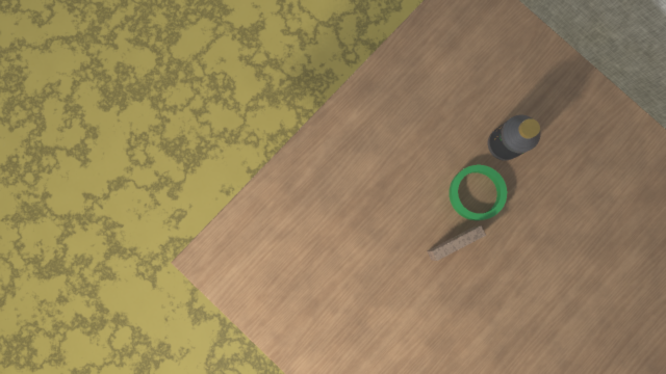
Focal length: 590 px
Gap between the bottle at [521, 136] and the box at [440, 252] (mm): 133
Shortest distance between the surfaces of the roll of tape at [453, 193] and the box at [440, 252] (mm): 12
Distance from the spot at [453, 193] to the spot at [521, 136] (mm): 160
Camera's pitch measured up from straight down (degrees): 6
